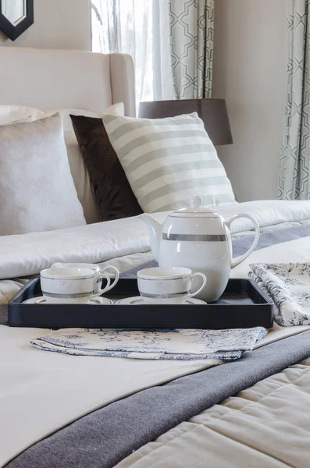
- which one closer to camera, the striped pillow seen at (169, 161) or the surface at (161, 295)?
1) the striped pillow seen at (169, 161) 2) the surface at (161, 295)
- 2)
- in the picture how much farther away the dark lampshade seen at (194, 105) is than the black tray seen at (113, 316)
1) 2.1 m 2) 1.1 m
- 1)
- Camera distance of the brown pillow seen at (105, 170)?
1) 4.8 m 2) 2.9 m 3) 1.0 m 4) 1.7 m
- 2)
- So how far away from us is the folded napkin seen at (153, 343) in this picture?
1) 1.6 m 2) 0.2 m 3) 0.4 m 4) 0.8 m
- 1)
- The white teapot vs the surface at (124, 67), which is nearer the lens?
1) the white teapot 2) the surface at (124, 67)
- 1)
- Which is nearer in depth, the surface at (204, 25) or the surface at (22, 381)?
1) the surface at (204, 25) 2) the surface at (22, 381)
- 2)
